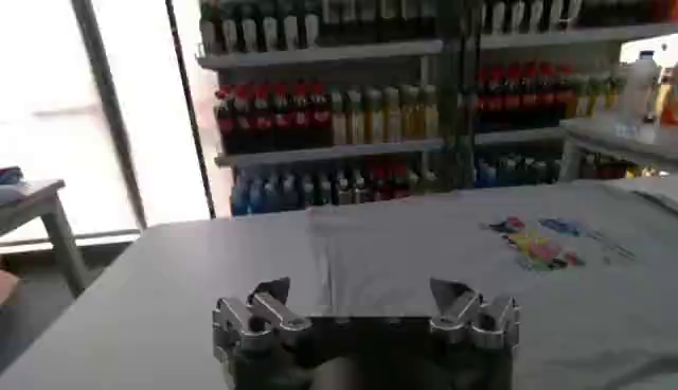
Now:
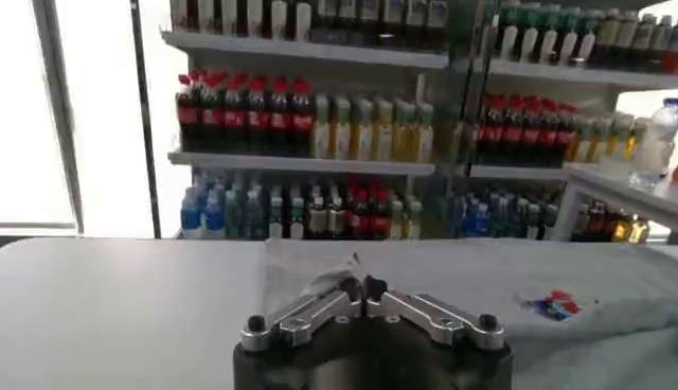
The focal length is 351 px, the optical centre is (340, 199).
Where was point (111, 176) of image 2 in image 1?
[164, 185]
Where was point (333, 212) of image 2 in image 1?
[357, 191]
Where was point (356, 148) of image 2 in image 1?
[371, 133]
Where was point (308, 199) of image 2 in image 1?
[335, 182]
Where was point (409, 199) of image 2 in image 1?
[424, 172]
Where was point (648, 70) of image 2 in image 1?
[640, 20]
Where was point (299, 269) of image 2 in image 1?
[332, 222]
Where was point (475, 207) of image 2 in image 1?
[484, 171]
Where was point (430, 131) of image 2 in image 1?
[434, 109]
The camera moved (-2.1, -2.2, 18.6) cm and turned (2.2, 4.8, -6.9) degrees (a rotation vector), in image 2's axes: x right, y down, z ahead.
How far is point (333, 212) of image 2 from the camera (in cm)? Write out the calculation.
Match in image 1: (357, 191)
Lens distortion: small
With the camera's turn undone = (357, 191) rotated by (-2.2, -4.8, 6.9) degrees = (328, 205)
Parallax in y = 205 - 212 = -7 px, too small to triangulate
Depth ≈ 123.4 cm
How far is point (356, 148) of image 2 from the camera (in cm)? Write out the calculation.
Match in image 1: (371, 133)
Lens distortion: small
With the camera's turn undone = (371, 133) rotated by (-2.2, -4.8, 6.9) degrees = (348, 150)
Parallax in x = 348 - 356 = -8 px, too small to triangulate
Depth ≈ 120.0 cm
